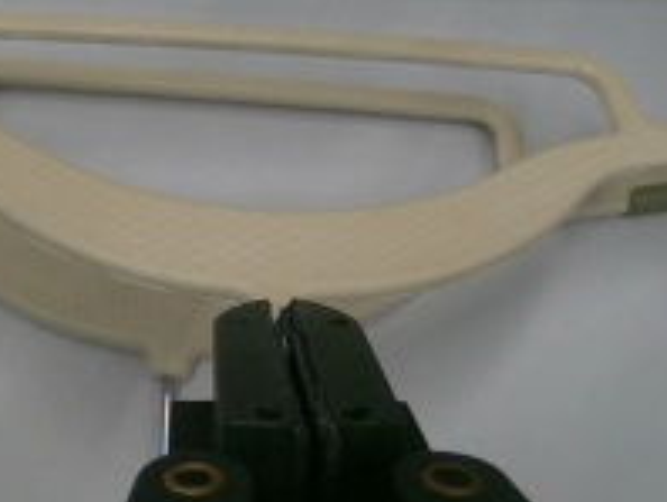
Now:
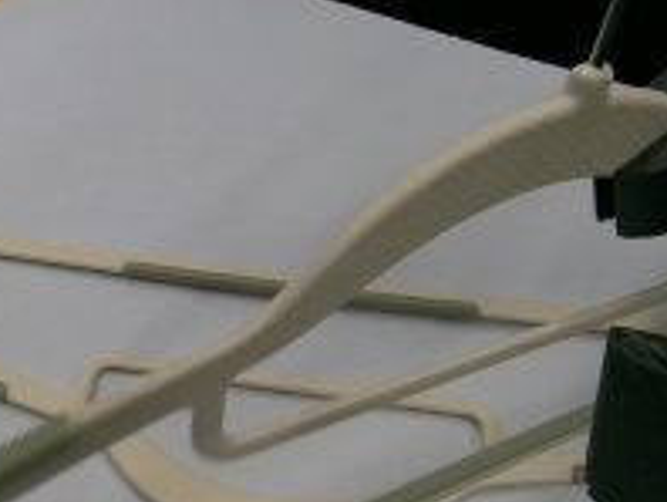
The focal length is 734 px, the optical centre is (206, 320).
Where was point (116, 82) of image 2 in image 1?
out of view
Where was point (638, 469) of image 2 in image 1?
on the gripper
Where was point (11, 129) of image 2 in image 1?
out of view
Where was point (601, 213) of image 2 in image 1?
moved
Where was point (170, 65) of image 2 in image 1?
out of view
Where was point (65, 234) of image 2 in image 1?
out of view
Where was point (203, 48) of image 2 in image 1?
out of view
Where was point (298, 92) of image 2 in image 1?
out of view
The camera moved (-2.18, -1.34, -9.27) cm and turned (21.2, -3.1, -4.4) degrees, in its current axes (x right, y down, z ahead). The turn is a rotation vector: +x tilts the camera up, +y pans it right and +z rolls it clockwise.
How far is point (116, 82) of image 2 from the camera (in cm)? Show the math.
Match in image 1: out of view, so can't triangulate
Estimated depth ≈ 42.7 cm
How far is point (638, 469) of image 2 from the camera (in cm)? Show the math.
Match in image 1: it moves with the camera, so can't triangulate
Estimated depth ≈ 8.6 cm
